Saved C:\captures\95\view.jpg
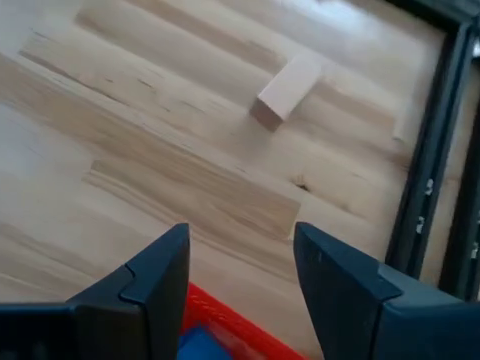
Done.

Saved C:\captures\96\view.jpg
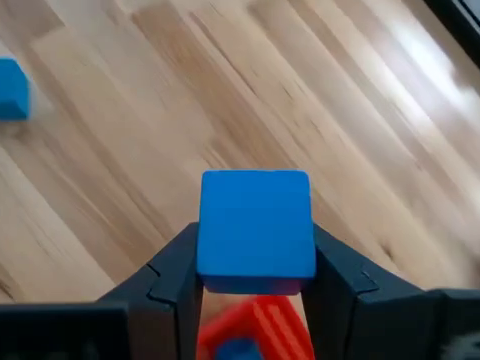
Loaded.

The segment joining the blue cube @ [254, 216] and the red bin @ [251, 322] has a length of 160 mm.
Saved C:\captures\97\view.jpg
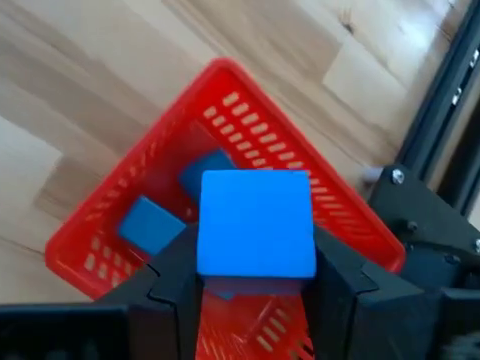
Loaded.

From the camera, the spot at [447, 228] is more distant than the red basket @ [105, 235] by 80 mm.
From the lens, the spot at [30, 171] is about 160 mm away.
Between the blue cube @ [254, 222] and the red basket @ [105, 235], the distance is 122 mm.
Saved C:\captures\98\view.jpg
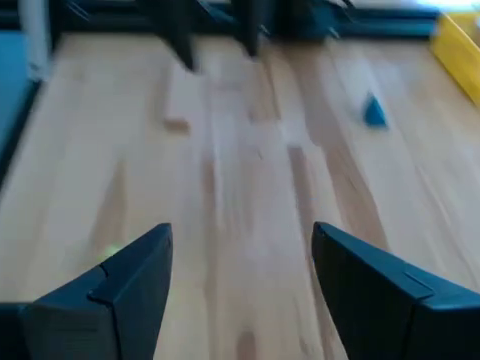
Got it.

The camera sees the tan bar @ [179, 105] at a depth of 421 mm.
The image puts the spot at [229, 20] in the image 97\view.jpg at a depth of 204 mm.
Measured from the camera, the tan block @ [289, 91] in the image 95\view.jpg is 272 mm away.
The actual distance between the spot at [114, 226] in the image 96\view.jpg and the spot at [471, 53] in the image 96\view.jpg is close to 402 mm.
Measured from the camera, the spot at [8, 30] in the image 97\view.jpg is 154 mm away.
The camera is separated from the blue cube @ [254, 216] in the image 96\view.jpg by 84 mm.
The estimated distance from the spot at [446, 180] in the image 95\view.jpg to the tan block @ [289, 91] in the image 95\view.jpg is 183 mm.
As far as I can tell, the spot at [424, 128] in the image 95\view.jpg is 329 mm from the camera.
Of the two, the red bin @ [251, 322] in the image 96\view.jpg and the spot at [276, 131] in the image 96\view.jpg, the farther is the spot at [276, 131] in the image 96\view.jpg.
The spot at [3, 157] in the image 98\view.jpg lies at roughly 345 mm from the camera.
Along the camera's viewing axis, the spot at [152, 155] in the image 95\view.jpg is 263 mm out.
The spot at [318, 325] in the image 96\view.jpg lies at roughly 76 mm from the camera.
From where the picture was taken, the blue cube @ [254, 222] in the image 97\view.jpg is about 82 mm away.
